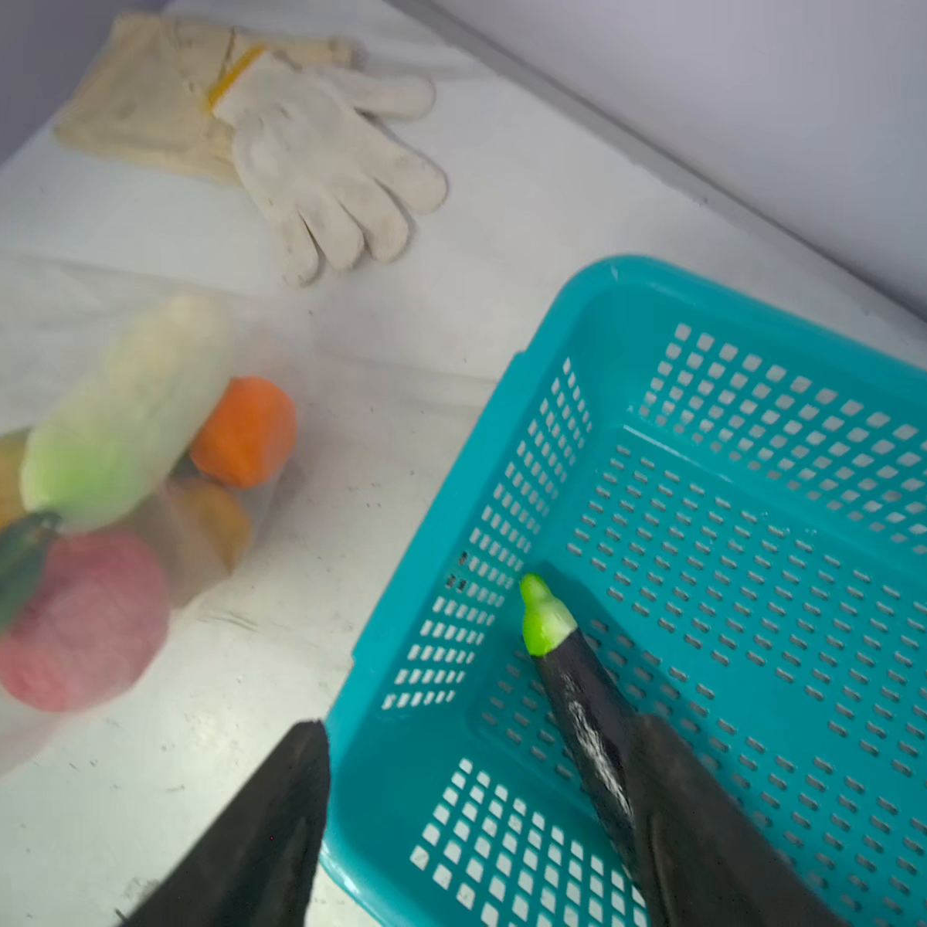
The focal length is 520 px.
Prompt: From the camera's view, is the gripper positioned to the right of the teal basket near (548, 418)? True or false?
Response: false

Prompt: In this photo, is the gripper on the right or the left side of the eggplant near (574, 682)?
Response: left

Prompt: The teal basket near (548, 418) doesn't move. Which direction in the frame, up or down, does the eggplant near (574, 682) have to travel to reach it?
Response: up

